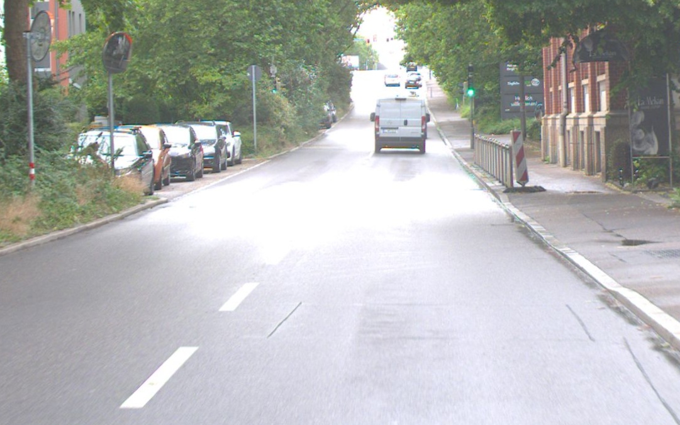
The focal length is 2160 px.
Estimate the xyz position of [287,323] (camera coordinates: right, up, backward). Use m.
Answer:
(-0.39, -0.82, -16.15)

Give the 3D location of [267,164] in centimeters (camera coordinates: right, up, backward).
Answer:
(-222, 147, -6564)

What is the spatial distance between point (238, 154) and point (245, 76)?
13249 mm

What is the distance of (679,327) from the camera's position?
599 inches

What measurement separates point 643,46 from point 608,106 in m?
12.2

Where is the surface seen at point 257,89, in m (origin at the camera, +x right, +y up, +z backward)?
(-2.91, 4.29, -76.07)

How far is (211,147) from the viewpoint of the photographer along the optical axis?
5629 centimetres

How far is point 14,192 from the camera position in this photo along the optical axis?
31.0 metres

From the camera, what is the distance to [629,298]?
61.8ft

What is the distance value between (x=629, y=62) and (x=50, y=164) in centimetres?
1595

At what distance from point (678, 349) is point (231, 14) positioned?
6143cm

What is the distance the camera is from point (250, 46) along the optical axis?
253ft

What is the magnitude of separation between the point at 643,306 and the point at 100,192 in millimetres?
18744

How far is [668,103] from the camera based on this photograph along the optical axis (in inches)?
1623

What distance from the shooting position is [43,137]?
36.5 m

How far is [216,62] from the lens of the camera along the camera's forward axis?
76.3 metres

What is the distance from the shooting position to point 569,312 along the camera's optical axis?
682 inches
